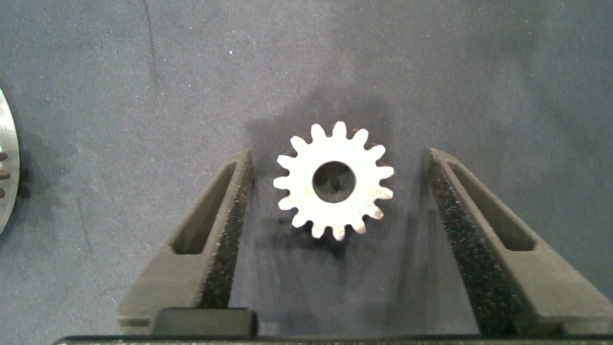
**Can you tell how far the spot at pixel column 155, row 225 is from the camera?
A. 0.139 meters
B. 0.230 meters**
A

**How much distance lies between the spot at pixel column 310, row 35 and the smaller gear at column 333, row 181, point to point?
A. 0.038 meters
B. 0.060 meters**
B

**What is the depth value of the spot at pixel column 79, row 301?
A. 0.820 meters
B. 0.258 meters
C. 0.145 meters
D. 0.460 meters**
C

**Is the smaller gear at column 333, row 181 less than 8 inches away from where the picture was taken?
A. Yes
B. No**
A

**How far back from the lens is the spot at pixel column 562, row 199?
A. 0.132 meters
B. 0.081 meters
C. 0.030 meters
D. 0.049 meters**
A

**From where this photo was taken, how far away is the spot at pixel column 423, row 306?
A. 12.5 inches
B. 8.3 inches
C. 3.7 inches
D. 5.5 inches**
D

